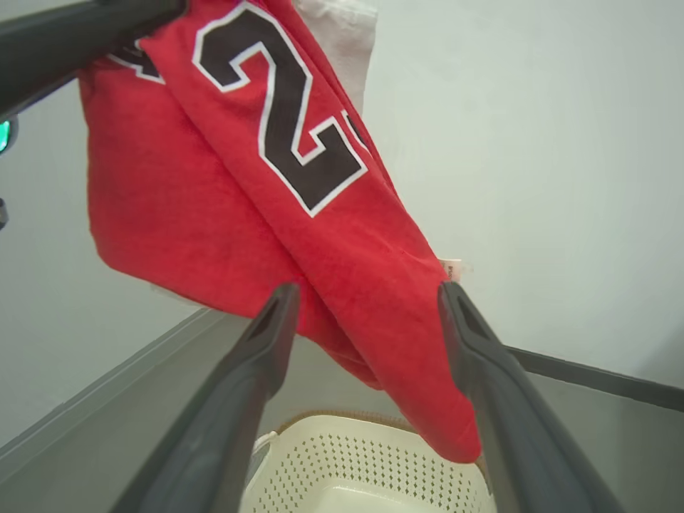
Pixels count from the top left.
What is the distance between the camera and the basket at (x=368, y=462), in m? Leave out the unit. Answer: 0.499
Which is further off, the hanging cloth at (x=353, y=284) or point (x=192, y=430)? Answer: hanging cloth at (x=353, y=284)
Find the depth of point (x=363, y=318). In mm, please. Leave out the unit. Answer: 156
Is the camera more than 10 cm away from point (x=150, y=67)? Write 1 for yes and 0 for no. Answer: 1
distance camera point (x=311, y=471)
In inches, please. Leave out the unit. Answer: 20.8
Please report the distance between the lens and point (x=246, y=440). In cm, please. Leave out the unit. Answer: 7.5
